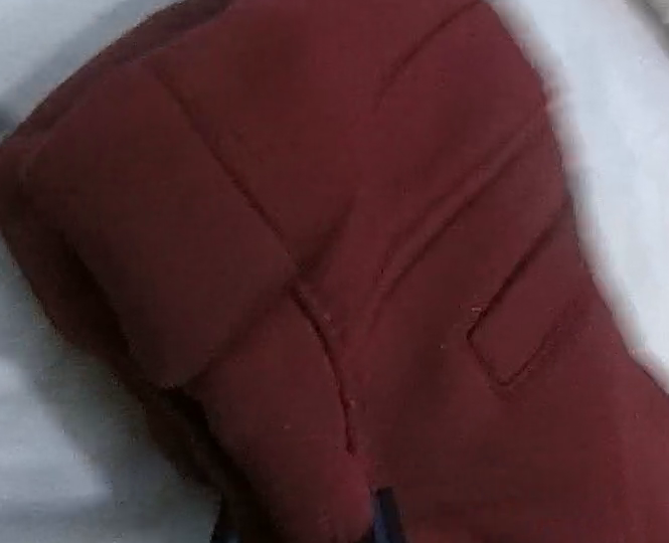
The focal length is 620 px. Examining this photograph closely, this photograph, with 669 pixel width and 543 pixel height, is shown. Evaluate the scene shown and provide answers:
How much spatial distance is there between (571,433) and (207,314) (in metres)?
0.131

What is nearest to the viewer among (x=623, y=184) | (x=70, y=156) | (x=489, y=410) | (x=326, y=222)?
(x=70, y=156)

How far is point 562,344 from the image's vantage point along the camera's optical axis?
0.189m

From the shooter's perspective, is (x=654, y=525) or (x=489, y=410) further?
(x=654, y=525)

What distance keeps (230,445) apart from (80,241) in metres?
0.045

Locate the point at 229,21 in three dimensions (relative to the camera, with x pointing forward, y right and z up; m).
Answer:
(0.127, -0.022, 0.055)

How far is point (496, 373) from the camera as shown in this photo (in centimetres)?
16.9

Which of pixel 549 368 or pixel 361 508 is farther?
pixel 549 368

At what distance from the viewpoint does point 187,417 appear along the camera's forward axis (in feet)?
0.365

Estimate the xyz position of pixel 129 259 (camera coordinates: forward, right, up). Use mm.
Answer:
(101, -34, 2)

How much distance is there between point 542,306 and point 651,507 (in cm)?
11.9

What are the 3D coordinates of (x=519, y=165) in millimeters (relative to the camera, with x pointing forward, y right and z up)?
(194, 60, 36)

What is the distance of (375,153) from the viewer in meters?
0.153

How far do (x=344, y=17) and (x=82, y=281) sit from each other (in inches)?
3.81

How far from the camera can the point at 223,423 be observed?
0.106m

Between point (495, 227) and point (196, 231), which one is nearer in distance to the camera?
point (196, 231)

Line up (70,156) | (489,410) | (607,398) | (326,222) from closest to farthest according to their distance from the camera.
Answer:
(70,156) → (326,222) → (489,410) → (607,398)

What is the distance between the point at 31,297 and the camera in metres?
0.122

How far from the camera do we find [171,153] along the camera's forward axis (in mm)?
105

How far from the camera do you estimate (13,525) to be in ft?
0.348

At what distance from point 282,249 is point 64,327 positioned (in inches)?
1.88

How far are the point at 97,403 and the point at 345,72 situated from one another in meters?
0.098

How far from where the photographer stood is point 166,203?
10.4cm
